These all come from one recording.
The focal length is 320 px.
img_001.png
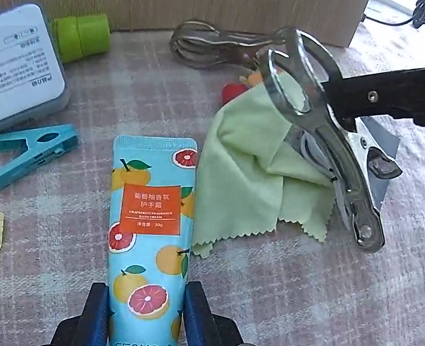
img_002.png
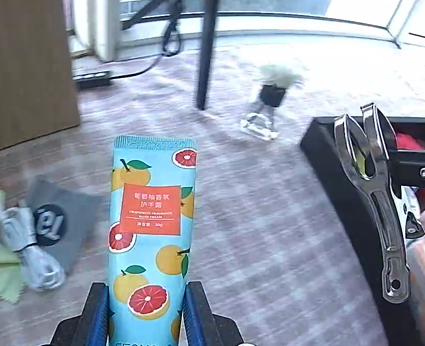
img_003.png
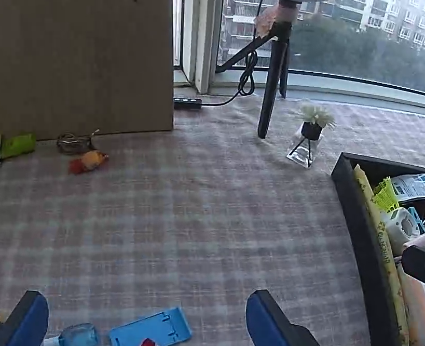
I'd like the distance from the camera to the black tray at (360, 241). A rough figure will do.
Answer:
37 cm
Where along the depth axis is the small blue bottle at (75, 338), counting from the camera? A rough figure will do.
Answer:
25 cm
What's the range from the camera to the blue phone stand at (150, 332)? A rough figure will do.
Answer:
28 cm
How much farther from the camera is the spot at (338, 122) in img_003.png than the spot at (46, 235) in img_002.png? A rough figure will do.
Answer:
36 cm
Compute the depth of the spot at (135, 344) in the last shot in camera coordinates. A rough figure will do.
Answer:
27 cm
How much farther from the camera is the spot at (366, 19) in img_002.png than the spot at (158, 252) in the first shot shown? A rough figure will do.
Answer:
64 cm
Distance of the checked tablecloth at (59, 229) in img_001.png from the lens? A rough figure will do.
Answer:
14 cm
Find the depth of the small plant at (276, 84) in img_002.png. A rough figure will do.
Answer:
33 cm
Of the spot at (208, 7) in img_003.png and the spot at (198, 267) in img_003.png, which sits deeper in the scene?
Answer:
The spot at (208, 7) in img_003.png
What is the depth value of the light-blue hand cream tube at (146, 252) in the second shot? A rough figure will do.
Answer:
11 cm
